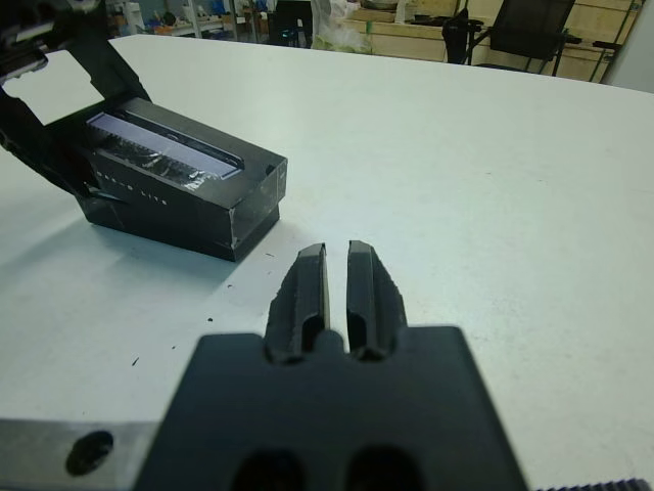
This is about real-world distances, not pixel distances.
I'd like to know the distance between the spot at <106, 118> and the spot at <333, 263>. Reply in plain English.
Best guess: 145 millimeters.
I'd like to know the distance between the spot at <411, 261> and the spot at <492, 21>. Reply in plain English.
Best guess: 2609 millimeters.
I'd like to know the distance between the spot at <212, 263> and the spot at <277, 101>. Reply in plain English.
Best guess: 281 millimeters.
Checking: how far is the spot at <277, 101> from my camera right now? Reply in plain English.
The depth is 366 millimeters.
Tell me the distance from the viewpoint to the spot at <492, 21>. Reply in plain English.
1981 millimeters, roughly.
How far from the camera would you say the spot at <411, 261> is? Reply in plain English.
That's 167 millimeters.
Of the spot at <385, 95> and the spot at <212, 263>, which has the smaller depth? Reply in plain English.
The spot at <212, 263> sits closer.
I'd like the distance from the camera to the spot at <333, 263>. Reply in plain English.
About 164 millimeters from the camera.
